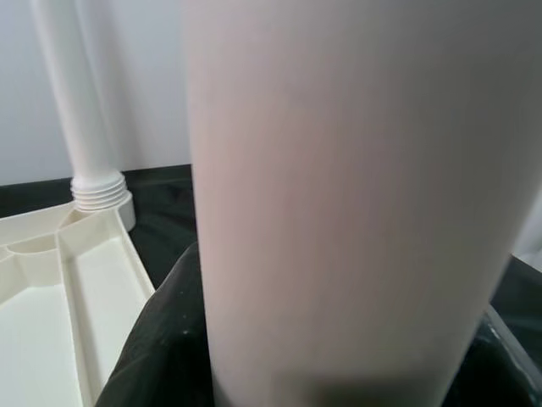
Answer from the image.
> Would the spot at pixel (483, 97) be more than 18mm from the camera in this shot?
yes
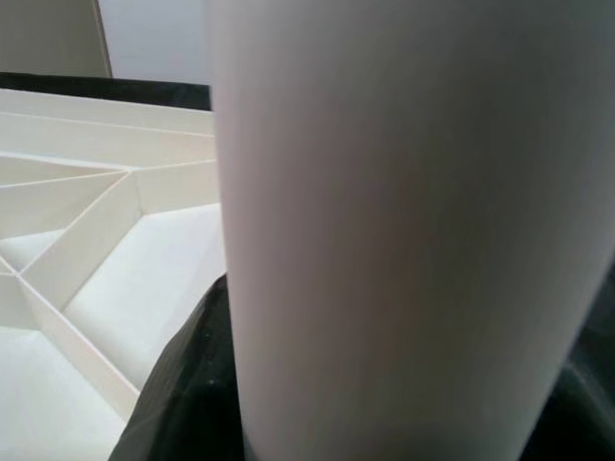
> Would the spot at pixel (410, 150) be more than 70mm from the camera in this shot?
no
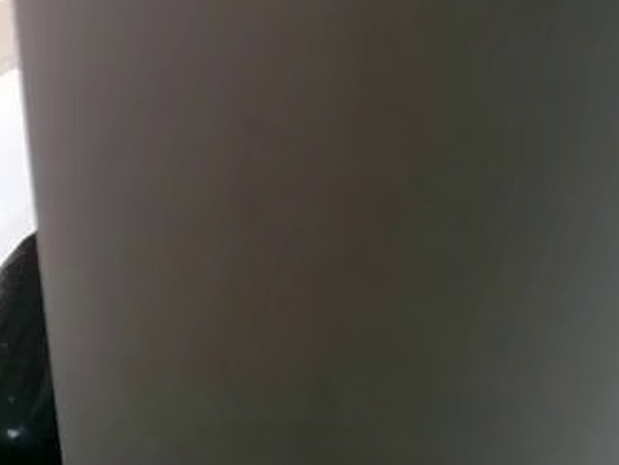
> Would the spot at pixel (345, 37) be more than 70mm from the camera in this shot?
no
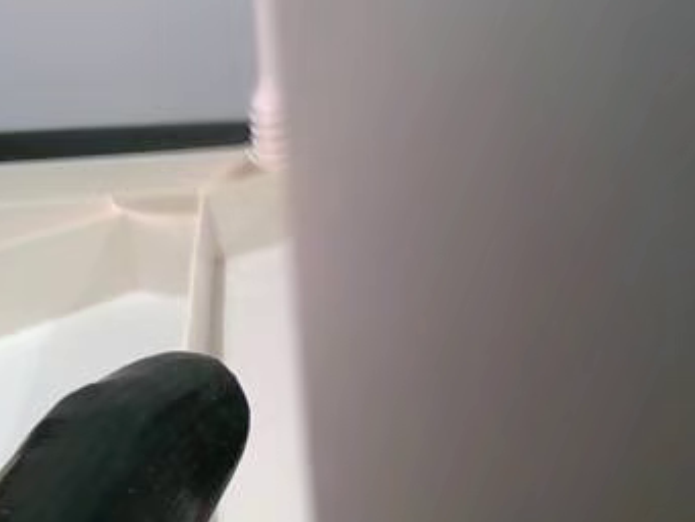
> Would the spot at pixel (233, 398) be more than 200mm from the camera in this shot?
no
